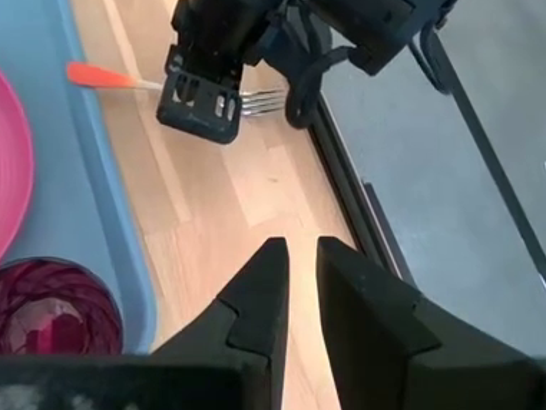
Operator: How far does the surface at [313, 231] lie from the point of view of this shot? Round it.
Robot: 0.5 metres
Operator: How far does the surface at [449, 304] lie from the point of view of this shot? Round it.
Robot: 1.7 metres
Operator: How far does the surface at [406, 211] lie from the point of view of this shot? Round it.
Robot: 1.7 metres
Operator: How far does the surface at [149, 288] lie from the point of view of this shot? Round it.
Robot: 0.4 metres
